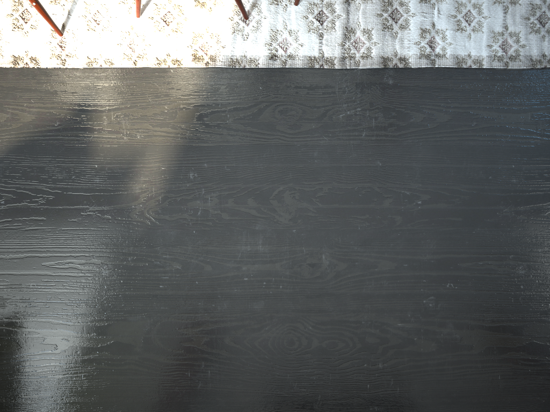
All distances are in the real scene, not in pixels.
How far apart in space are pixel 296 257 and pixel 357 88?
25.5 inches

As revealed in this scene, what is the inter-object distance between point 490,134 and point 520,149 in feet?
0.39

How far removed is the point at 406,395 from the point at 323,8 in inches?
56.1

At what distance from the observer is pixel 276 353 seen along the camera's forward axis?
1.71 metres

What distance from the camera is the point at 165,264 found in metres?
1.71

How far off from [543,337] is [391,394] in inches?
23.0

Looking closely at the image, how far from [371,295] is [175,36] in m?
1.17

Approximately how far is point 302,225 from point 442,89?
70cm

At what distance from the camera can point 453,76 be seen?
5.62 feet

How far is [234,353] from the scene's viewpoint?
1.71 m

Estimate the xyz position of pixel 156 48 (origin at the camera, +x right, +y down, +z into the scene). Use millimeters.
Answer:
(-426, -568, 1712)

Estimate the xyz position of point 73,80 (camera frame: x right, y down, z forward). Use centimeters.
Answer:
(-73, -45, 171)

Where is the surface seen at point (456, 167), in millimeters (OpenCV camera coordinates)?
(654, -138, 1713)

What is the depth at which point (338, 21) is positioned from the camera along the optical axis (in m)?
1.71

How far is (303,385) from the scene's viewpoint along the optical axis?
5.62 feet

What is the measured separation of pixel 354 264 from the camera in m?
1.71

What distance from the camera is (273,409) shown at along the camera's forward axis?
171 cm

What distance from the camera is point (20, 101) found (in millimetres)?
1713
